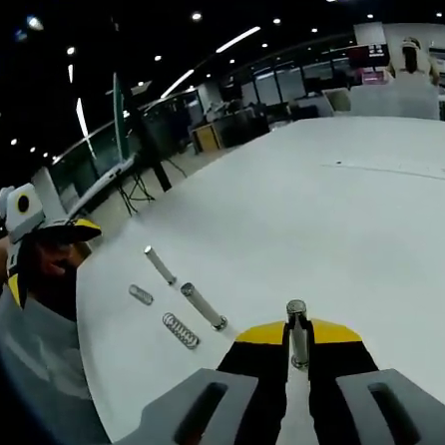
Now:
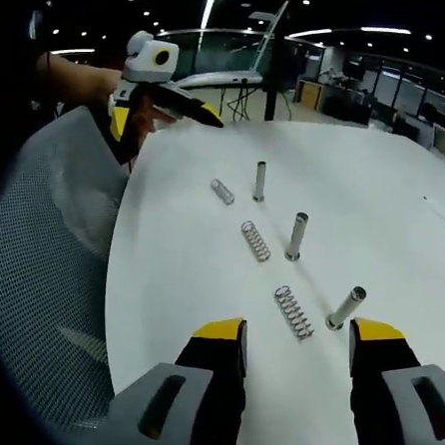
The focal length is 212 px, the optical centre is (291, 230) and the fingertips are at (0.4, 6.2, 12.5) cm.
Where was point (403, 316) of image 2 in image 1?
[372, 289]
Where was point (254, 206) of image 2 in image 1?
[171, 291]
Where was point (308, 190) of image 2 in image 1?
[222, 238]
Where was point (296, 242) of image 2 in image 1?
[207, 312]
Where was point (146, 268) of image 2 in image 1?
[118, 401]
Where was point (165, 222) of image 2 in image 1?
[112, 352]
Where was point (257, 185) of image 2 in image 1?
[161, 271]
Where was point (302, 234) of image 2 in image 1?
[206, 302]
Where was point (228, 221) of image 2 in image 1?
[155, 321]
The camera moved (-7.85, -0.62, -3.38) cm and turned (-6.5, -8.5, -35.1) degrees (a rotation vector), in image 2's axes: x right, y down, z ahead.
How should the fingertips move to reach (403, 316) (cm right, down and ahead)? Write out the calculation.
Same point in image 1: (372, 289)
Lens distortion: too large to triangulate
Estimated depth ≈ 19.2 cm
Right of the camera ≈ 12.2 cm
Down from the camera ≈ 9.4 cm
Offset = (right, down, depth) − fingertips = (12.2, 9.4, 19.2) − (0.4, 6.2, 12.5) = (11.8, 3.2, 6.7) cm
Between the fingers? no
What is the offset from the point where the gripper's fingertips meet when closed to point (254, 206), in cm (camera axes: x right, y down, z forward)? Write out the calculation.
Same point in image 1: (171, 291)
Lens distortion: too large to triangulate
Estimated depth ≈ 29.1 cm
Right of the camera = (x − centre x) × depth ÷ focal length = (254 − 291) × 29.1 ÷ 212 = -5.1 cm
Down from the camera = (y − centre y) × depth ÷ focal length = (206 − 230) × 29.1 ÷ 212 = -3.3 cm
Offset = (right, down, depth) − fingertips = (-5.1, -3.3, 29.1) − (0.4, 6.2, 12.5) = (-5.5, -9.5, 16.6) cm
Between the fingers? no
